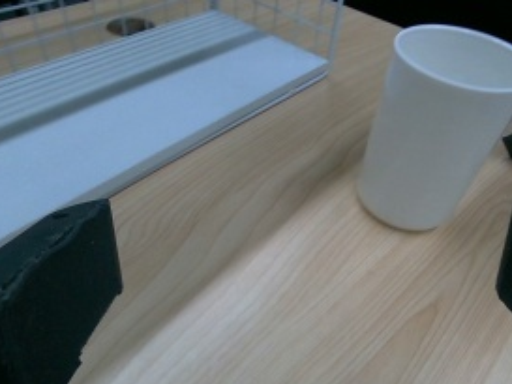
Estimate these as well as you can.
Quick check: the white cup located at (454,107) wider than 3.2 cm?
yes
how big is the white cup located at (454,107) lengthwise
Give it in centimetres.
11.6 cm
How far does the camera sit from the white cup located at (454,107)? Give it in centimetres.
19.2 cm
